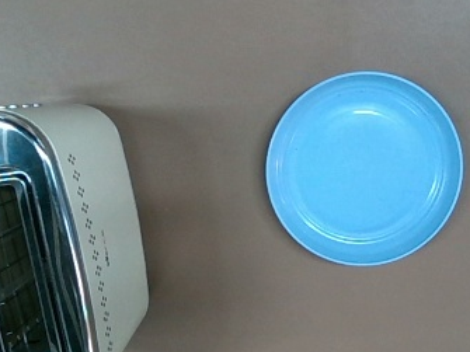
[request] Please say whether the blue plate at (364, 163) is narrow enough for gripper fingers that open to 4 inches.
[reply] Nope
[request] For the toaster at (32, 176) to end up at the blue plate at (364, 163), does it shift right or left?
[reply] right
